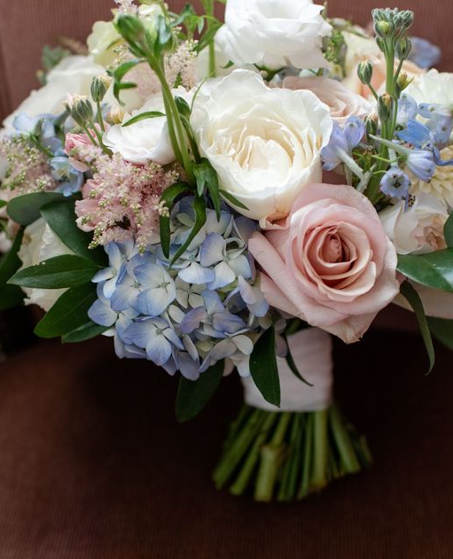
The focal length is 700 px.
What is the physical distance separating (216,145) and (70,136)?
0.39 feet

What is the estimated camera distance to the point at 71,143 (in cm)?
53

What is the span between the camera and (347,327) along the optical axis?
516mm

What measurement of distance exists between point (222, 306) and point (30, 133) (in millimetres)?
228

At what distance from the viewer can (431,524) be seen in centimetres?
68

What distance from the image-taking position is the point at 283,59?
1.83ft

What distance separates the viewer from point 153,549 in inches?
26.7

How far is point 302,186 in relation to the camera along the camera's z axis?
0.50 meters

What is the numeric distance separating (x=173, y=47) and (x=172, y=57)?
0.10m

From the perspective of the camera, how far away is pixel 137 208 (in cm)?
50

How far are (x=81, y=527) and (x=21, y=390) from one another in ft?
0.70

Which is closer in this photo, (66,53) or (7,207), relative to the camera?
(7,207)

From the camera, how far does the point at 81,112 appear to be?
526mm

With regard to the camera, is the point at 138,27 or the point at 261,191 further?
the point at 261,191

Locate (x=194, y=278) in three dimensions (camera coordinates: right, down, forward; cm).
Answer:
(-2, 0, 50)

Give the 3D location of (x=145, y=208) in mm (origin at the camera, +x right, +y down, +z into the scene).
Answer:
(-59, -52, 511)

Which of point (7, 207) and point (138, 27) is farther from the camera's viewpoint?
point (7, 207)

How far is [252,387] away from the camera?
705 mm

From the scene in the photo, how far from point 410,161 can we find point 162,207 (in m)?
0.18

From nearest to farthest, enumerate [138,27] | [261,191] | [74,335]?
[138,27] < [261,191] < [74,335]

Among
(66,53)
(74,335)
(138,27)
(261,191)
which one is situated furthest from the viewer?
(66,53)

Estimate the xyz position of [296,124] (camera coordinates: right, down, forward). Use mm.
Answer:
(52, -115, 508)

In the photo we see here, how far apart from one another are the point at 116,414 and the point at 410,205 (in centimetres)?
45
